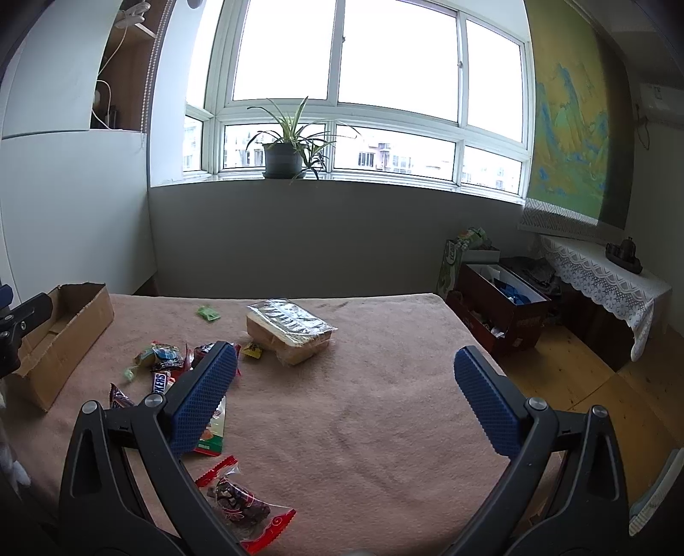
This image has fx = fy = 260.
Query: camera-to-dark red box near (505, 312) minus camera-to-wrapped bread loaf near (290, 324)?
A: 142 mm
B: 307 mm
Result: B
Query: How far from the camera would you say the green candy near (208, 313) is?
A: 250 mm
B: 400 mm
Result: B
Query: Which is closer: point (504, 156), point (316, 413)?
A: point (316, 413)
B: point (504, 156)
Result: A
Query: What distance is point (298, 459) from the camera at?
A: 108 mm
B: 193 mm
C: 61 mm
Result: B
Query: How much distance separates the camera from point (379, 92)?
A: 13167 mm
B: 1399 mm
C: 2954 mm
D: 6236 mm
Result: B
Query: Does point (151, 205) or point (243, 55) sit farther from the camera?
A: point (151, 205)
B: point (243, 55)
Result: B
